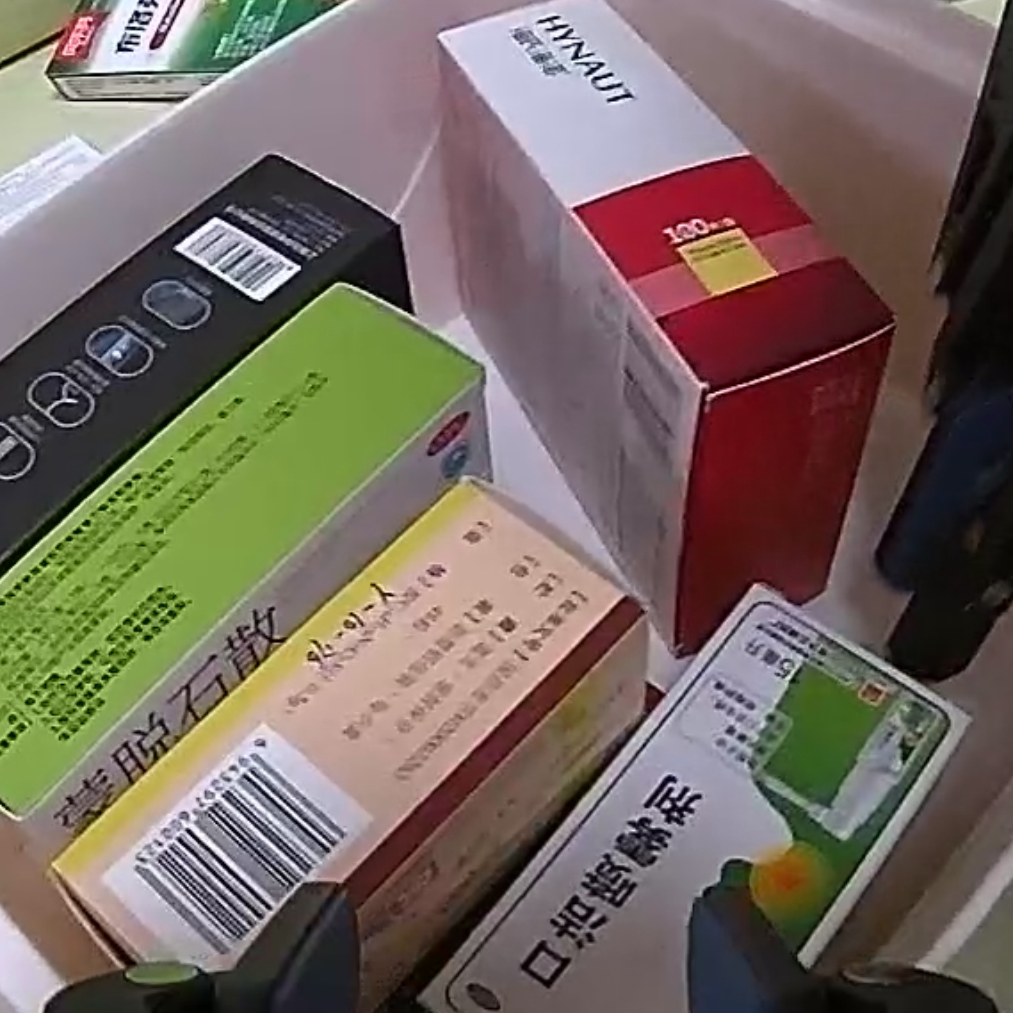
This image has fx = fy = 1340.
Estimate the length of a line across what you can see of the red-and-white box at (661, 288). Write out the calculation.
Real size ≈ 15.4 cm
Edge pixels: (498, 20), (832, 570)
Apparent size = √((832 − 498)² + (570 − 20)²) = 643 px
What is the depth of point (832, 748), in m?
0.250
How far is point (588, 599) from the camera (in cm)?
23.2
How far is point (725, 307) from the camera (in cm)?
24.9
